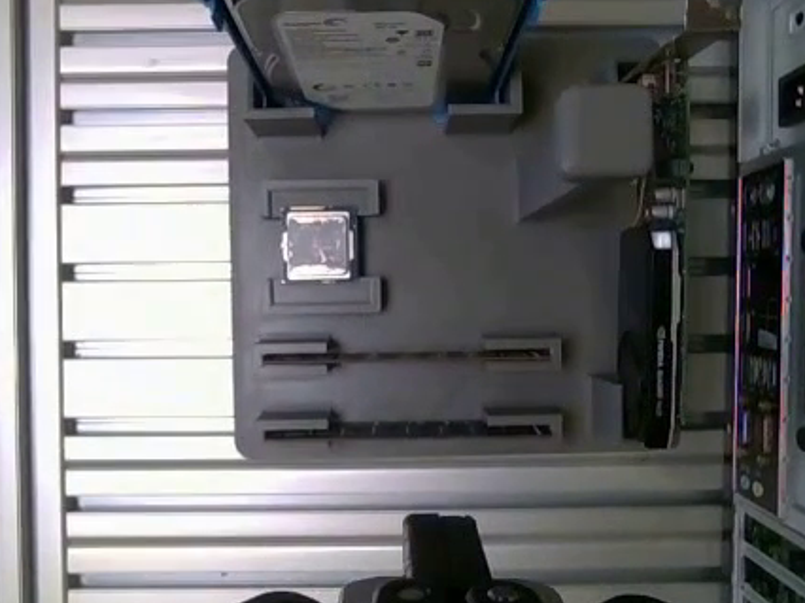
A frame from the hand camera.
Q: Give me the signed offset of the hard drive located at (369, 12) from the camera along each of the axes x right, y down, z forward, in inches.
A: (-0.2, -3.9, 9.8)
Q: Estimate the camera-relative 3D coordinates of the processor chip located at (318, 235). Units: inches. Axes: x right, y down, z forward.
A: (-1.3, -1.4, 14.1)
